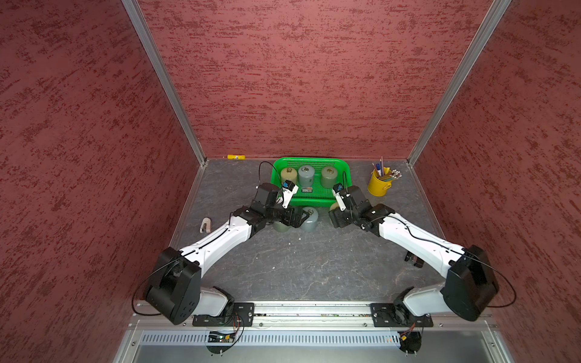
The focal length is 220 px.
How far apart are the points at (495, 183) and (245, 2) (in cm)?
102.9
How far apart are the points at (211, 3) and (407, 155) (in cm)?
114.4
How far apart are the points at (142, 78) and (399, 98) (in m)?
1.033
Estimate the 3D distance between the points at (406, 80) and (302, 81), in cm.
43.6
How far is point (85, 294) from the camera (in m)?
0.584
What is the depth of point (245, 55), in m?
0.840
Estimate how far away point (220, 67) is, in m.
0.876
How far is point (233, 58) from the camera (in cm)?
84.8
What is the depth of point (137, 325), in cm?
73.6
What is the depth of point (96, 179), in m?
0.612
